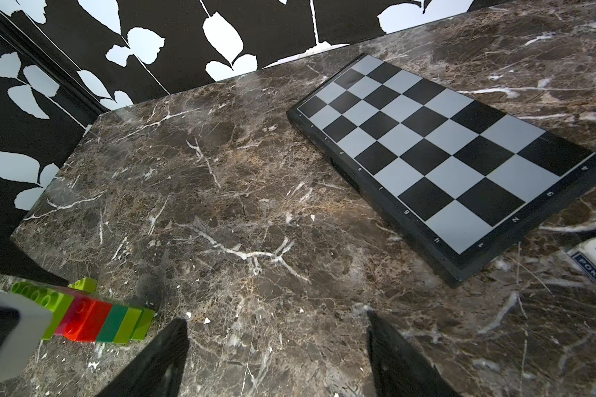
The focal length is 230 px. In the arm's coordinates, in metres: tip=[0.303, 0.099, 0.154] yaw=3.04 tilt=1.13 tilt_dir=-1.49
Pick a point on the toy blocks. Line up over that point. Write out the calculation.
Toy blocks: pixel (96, 318)
Where the gripper would land: (337, 355)
Gap right in the picture: about -0.218 m
Gap up in the picture: about 0.027 m
Picture right, in the arm's axes = (cos(yaw), sin(yaw)) = (cos(3.04), sin(3.04)) = (-0.995, 0.101)
Picture up, in the arm's axes = (-sin(yaw), cos(yaw)) = (-0.101, -0.995)
Move = gap right * picture right + gap up * picture up = -0.218 * (-0.995, 0.101) + 0.027 * (-0.101, -0.995) = (0.214, -0.049) m
Goal = tip + move = (0.303, 0.099) + (0.214, -0.049) = (0.517, 0.050) m
Length of the move = sqrt(0.214^2 + (-0.049)^2) = 0.220 m
Lined up before moving (within 0.02 m)? 0.220 >= 0.02, so no
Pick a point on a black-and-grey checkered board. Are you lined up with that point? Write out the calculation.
Black-and-grey checkered board: pixel (443, 156)
Where the gripper would land: (337, 355)
Gap right in the picture: about 0.129 m
Gap up in the picture: about 0.148 m
Picture right, in the arm's axes = (cos(yaw), sin(yaw)) = (cos(3.04), sin(3.04)) = (-0.995, 0.101)
Picture up, in the arm's axes = (-sin(yaw), cos(yaw)) = (-0.101, -0.995)
Move = gap right * picture right + gap up * picture up = 0.129 * (-0.995, 0.101) + 0.148 * (-0.101, -0.995) = (-0.143, -0.134) m
Goal = tip + move = (0.303, 0.099) + (-0.143, -0.134) = (0.160, -0.035) m
Length of the move = sqrt((-0.143)^2 + (-0.134)^2) = 0.196 m
Lined up (within 0.02 m)? 0.196 >= 0.02, so no
